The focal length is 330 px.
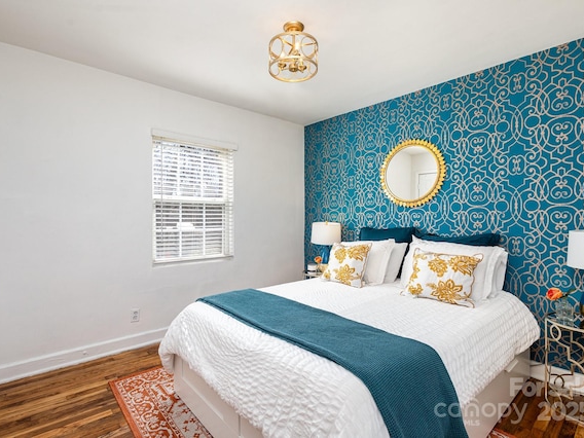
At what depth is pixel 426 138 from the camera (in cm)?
322

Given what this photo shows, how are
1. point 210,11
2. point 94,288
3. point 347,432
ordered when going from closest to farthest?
1. point 347,432
2. point 210,11
3. point 94,288

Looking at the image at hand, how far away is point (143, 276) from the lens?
3104 millimetres

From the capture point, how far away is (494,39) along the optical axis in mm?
2354

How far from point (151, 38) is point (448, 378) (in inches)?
109

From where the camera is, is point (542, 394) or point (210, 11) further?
point (542, 394)

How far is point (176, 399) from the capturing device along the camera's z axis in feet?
7.30

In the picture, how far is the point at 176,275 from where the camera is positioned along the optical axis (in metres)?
3.33

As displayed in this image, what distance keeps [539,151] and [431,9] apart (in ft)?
4.60

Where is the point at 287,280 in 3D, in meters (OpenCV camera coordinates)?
(-0.06, 0.81, 4.34)

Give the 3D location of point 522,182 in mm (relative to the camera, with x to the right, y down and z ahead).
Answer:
(1841, -291, 2632)

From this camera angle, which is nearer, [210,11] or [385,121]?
[210,11]

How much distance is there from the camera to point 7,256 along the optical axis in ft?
7.93

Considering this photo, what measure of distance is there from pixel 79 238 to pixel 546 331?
3637mm

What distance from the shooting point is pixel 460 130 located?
2.98 metres

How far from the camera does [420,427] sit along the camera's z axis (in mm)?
1285

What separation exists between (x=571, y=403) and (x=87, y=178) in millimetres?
4023

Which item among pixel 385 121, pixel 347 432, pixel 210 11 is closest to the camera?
pixel 347 432

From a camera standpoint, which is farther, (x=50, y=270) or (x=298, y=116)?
(x=298, y=116)

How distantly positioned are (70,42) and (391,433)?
3.14 meters

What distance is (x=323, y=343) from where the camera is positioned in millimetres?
1542

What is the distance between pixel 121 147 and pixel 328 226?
227cm

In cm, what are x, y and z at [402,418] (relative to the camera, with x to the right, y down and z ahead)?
(42, 77, 125)
